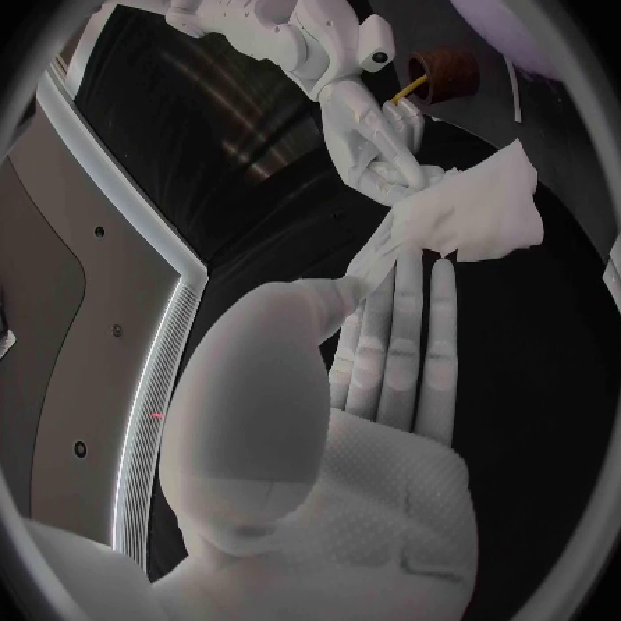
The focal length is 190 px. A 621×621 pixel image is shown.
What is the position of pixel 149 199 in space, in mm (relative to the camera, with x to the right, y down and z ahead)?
(-1234, -705, 1060)

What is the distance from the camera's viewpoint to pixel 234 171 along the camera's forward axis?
108.6 cm

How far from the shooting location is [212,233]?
4.460ft

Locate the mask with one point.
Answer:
(476, 209)

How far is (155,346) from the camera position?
3.239ft

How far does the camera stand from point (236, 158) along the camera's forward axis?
1.027m

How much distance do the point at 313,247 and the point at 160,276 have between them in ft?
3.730

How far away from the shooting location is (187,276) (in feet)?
4.375

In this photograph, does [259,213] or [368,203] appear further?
[259,213]

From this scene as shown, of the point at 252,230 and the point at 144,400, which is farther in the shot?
the point at 252,230

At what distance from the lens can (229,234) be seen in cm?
138.4

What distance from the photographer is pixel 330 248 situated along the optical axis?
82.1cm

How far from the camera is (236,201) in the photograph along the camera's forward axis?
47.96 inches

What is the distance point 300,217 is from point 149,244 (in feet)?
3.650

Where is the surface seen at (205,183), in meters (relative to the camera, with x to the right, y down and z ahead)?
(-0.725, -0.721, 1.094)

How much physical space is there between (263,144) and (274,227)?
449 mm

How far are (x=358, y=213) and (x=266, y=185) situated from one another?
0.703m
